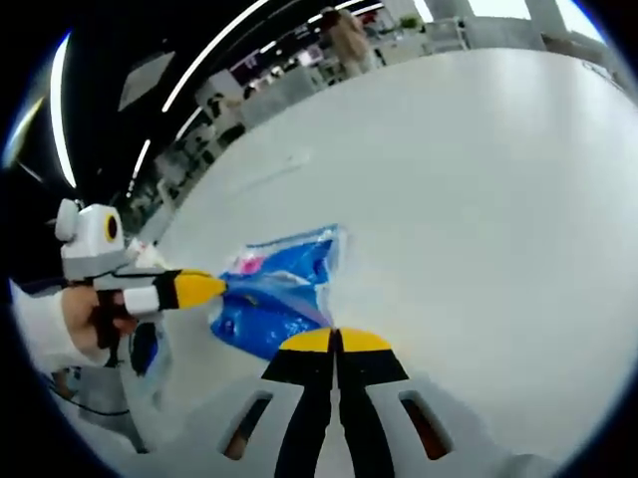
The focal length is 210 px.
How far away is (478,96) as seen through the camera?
20.1 centimetres

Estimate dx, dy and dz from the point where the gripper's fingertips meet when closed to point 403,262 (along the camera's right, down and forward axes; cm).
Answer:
(3.6, -3.6, 0.2)

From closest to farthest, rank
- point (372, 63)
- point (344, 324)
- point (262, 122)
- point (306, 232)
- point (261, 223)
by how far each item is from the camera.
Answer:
point (344, 324) < point (306, 232) < point (261, 223) < point (262, 122) < point (372, 63)

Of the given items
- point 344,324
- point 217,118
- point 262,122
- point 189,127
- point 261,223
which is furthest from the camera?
point 189,127

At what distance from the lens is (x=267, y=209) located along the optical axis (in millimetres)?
264

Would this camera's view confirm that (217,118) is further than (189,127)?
No

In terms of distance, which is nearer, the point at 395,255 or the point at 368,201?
the point at 395,255

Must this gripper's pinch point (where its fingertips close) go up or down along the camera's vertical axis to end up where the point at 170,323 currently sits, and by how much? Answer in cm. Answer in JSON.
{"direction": "down", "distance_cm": 8.4}

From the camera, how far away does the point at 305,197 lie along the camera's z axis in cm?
23.4

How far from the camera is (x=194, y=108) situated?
3275mm

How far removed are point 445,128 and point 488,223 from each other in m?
0.138

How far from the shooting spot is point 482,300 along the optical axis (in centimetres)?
8.8

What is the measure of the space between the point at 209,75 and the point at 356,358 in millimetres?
4939

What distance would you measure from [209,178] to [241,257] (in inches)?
25.12

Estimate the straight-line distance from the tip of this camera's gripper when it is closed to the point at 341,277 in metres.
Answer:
0.031

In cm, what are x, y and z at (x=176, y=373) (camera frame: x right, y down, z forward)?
(-18.8, 17.4, 16.3)

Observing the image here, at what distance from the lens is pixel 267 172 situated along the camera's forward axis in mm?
354

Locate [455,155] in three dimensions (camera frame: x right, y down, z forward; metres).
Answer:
(0.114, -0.071, 0.160)

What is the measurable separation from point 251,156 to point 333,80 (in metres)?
2.540

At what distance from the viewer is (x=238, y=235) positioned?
0.264 m

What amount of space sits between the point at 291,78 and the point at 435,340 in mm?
1066

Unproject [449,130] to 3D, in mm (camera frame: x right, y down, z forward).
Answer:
(130, -111, 184)

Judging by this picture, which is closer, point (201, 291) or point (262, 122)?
point (201, 291)

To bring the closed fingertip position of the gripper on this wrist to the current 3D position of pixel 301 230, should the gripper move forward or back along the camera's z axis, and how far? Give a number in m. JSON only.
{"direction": "forward", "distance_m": 0.074}

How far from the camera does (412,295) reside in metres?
0.114

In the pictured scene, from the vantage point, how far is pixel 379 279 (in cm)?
13.1

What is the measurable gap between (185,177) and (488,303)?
5113 millimetres
